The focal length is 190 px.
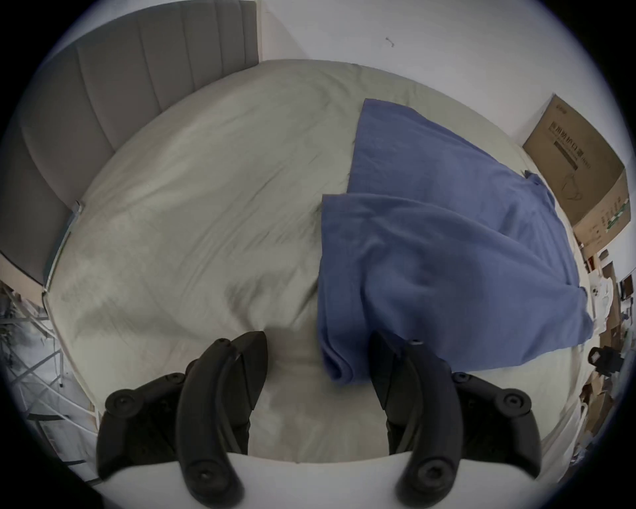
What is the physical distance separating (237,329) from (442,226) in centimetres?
17.5

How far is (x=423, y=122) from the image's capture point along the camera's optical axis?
0.247 meters

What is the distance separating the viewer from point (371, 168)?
0.541 ft

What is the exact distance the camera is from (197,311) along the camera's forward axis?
0.098 m

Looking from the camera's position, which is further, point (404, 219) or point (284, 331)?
point (404, 219)

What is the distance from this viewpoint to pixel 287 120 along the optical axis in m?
0.203

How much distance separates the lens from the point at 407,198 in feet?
0.498

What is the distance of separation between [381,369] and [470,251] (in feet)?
0.423

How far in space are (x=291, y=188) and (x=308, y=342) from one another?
4.55 inches

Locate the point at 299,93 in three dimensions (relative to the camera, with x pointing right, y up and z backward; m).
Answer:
(-0.034, 0.291, -0.257)

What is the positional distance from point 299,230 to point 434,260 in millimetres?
110

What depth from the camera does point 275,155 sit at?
16.6 centimetres

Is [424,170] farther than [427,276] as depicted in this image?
Yes

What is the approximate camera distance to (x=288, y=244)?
0.402 ft

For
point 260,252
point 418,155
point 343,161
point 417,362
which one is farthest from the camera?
point 418,155

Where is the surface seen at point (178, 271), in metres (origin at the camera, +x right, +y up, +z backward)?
(-0.098, -0.011, -0.109)

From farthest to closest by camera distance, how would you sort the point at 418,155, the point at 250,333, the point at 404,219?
1. the point at 418,155
2. the point at 404,219
3. the point at 250,333

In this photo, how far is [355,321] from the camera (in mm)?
113

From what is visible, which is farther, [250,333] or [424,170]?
[424,170]

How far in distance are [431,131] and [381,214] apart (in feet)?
0.778

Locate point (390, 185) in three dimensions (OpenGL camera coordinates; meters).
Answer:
(0.066, 0.064, -0.157)

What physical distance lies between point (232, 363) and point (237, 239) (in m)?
0.082

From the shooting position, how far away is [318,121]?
203 millimetres
